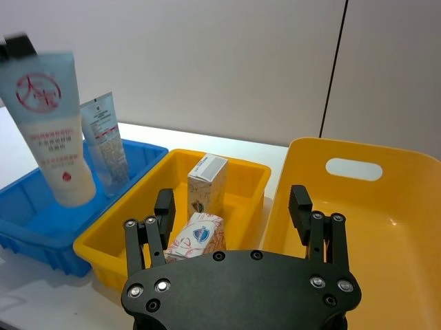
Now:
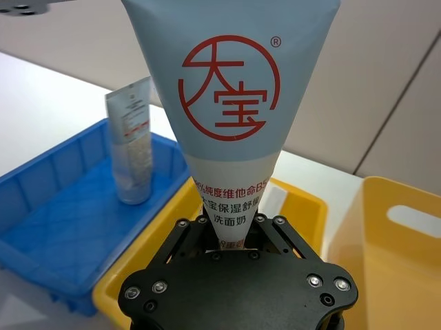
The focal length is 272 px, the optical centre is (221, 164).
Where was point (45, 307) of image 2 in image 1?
[49, 274]
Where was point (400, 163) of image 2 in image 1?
[347, 132]
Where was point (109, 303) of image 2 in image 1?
[87, 248]
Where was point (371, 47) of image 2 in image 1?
[291, 40]
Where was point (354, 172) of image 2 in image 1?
hidden
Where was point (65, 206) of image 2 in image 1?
[63, 207]
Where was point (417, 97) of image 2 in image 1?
[340, 73]
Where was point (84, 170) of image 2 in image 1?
hidden
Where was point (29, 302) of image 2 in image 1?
[37, 272]
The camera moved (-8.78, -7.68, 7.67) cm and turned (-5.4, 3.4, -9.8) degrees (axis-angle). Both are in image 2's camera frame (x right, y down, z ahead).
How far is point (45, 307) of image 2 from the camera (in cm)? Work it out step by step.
Same point in image 1: (49, 274)
Lens distortion: small
With the camera's turn undone = (49, 274) rotated by (5.4, -3.4, 9.8) degrees = (16, 217)
Shift in y = 217 − 307 = -90 px
Pixels from centre = 217 − 164 = 53 px
Depth = (focal length × move down − pixels from centre × move ahead) ÷ shift = (272 × (-7.68) − 53 × 7.67) ÷ (-90) = (-2088.96 − 406.51) ÷ (-90) = -2495.47 ÷ (-90) = 27.7 cm
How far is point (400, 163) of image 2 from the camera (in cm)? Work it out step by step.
Same point in image 1: (347, 132)
Lens distortion: small
With the camera's turn undone = (347, 132) rotated by (5.4, -3.4, 9.8) degrees = (335, 127)
Shift in x = 335 − 400 = -65 px
Pixels from centre = 335 − 221 = 114 px
Depth = (focal length × move right − pixels from centre × move ahead) ÷ shift = (272 × (-8.78) − 114 × 7.67) ÷ (-65) = (-2388.16 − 874.38) ÷ (-65) = -3262.54 ÷ (-65) = 50.2 cm
